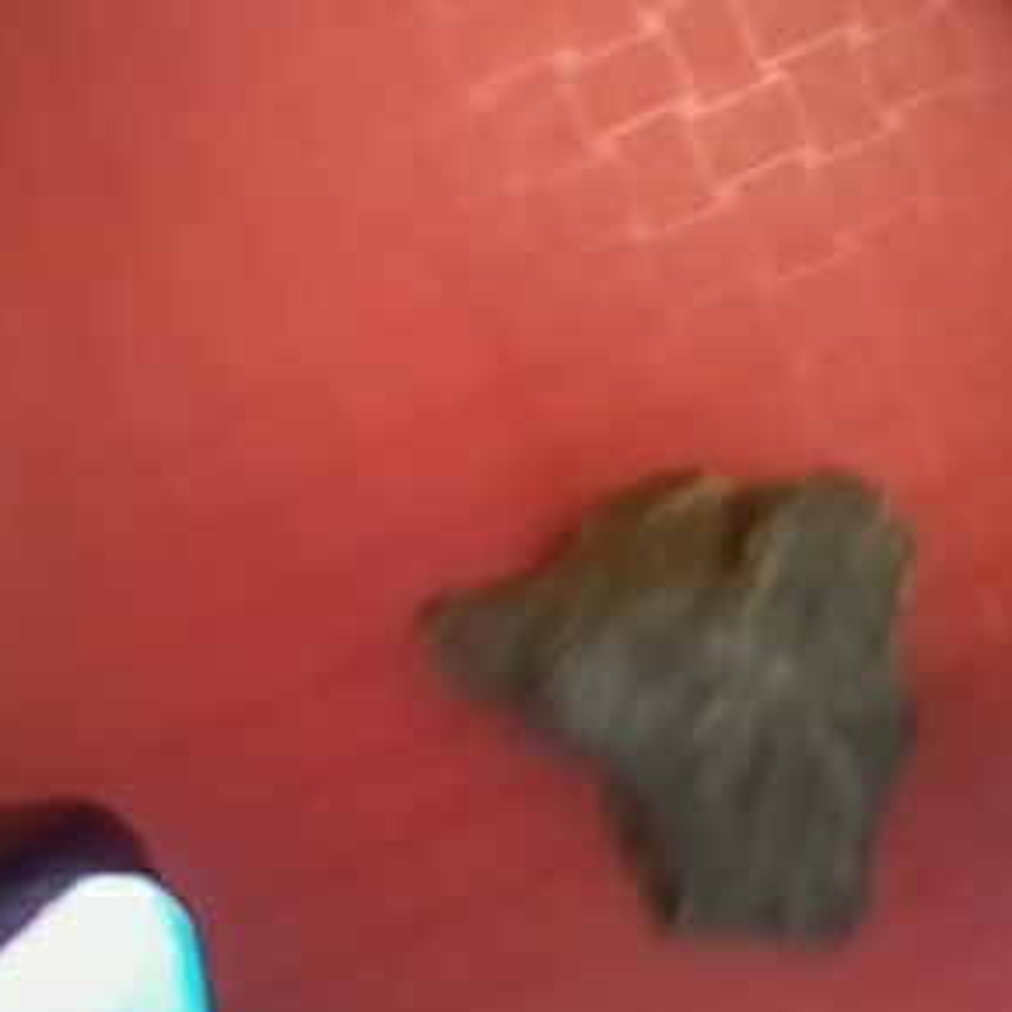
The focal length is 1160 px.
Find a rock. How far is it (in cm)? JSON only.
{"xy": [716, 691], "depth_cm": 7.5}
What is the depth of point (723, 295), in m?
0.10
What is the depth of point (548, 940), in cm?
10.7
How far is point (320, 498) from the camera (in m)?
0.10
